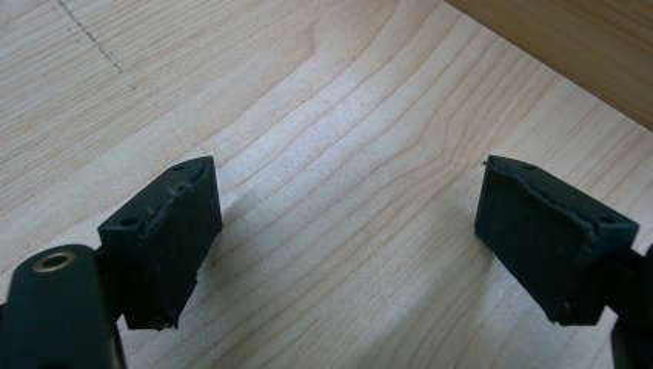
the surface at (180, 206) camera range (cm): 7
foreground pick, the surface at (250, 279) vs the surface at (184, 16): surface at (250, 279)
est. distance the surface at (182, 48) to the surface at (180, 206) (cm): 9
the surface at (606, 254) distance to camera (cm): 6
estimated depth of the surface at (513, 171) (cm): 8
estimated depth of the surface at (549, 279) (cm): 7
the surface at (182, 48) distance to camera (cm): 13
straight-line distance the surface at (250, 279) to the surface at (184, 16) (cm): 11
